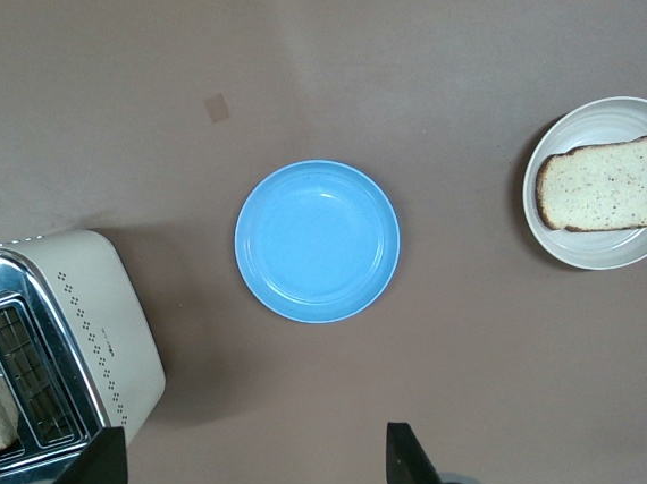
Which has the larger depth value, the bread slice seen at x=593, y=186 or the toaster seen at x=48, y=305?
=> bread slice
Give me the width of the blue plate seen at x=318, y=231, please. Report lengths in centimetres. A rough figure will do. Leave out the unit.
=> 20
Give the 3D distance separating the bread slice seen at x=593, y=186 and the blue plate seen at x=318, y=231. Report lengths in centimetres. A rough figure will do. Leave out the unit.
=> 33
